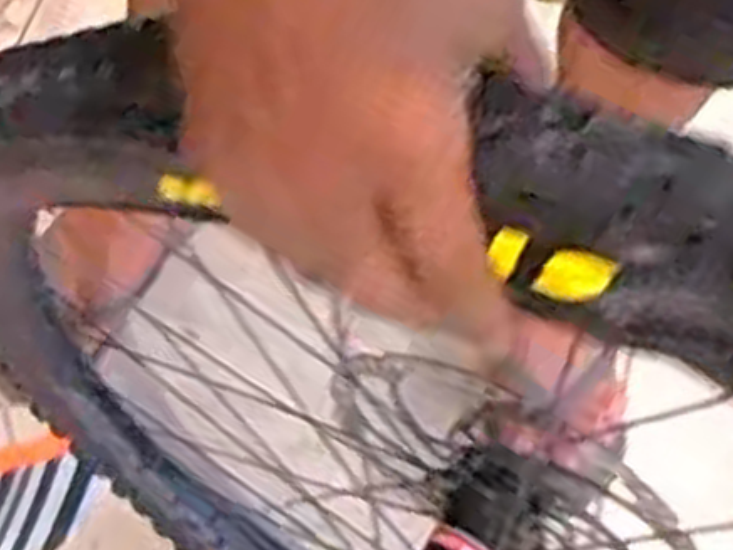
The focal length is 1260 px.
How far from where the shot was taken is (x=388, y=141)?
0.368 meters

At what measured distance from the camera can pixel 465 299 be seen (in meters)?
0.393

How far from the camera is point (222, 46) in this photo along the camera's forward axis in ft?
1.211

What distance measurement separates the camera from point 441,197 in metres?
0.377

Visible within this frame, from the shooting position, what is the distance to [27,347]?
78.7cm

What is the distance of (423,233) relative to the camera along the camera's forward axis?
38.3 cm

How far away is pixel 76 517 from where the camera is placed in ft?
3.175

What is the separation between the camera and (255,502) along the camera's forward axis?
84.3cm

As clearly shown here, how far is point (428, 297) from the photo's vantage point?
393mm
